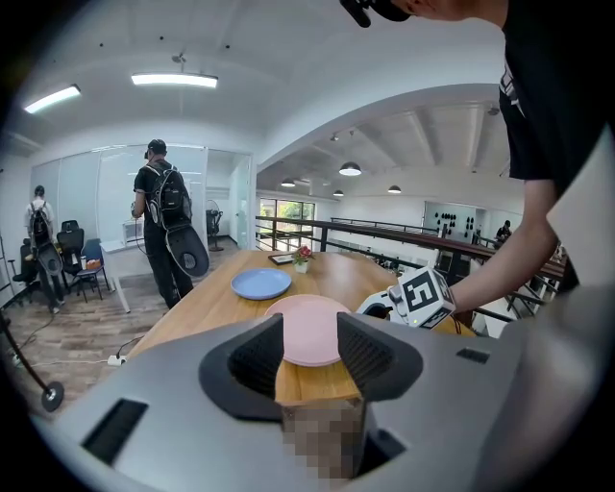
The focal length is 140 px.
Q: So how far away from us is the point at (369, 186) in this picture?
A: 6.38 m
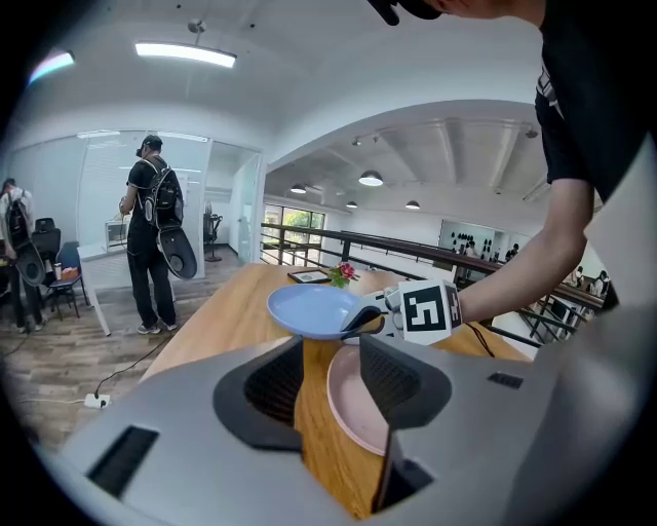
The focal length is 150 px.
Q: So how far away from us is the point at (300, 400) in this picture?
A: 0.21 m
